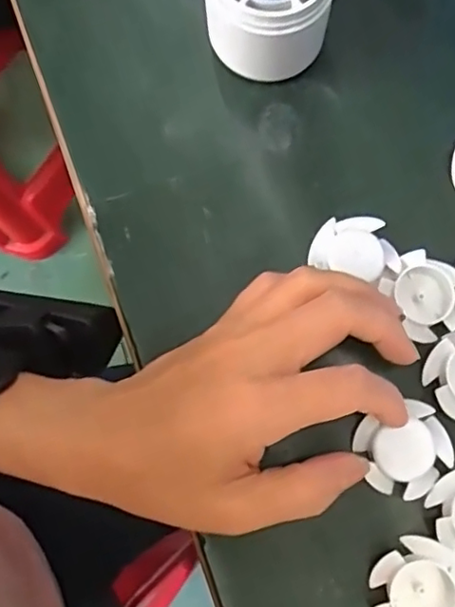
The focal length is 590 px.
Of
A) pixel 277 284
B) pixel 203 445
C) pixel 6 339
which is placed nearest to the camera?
pixel 203 445

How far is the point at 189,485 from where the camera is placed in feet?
0.749

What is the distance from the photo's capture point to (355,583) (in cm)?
25.6

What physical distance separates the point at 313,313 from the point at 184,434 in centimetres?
6.7

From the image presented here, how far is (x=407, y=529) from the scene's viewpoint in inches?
10.05

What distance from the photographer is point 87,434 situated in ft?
0.772

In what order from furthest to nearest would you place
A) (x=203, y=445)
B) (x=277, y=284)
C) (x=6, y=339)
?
(x=6, y=339), (x=277, y=284), (x=203, y=445)

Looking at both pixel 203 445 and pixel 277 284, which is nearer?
pixel 203 445

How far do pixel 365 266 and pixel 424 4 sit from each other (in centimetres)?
15.5

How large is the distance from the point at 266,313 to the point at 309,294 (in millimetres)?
19

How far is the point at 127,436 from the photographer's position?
230mm

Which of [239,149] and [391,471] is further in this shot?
[239,149]

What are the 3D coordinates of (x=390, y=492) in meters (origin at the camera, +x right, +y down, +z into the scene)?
(0.073, 0.084, 0.258)

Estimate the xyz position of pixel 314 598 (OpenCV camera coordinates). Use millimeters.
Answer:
(38, 129, 257)

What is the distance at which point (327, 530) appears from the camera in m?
0.262

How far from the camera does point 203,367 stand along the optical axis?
0.231 metres

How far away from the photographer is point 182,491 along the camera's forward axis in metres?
0.230

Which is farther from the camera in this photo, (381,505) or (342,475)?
(381,505)

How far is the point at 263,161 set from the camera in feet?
0.961

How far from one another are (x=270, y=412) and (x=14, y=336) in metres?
0.129

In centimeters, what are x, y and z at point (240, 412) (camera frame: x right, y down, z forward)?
(0.5, 3.9, 21.5)

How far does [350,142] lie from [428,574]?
206mm

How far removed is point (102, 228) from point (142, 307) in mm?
44
